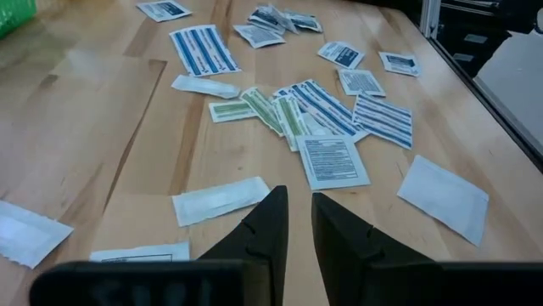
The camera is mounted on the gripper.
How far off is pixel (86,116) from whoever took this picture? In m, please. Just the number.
0.205
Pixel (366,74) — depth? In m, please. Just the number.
0.324
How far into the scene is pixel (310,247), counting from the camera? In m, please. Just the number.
0.167
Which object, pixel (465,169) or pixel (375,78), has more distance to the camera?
pixel (375,78)
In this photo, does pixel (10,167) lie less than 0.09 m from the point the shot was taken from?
No
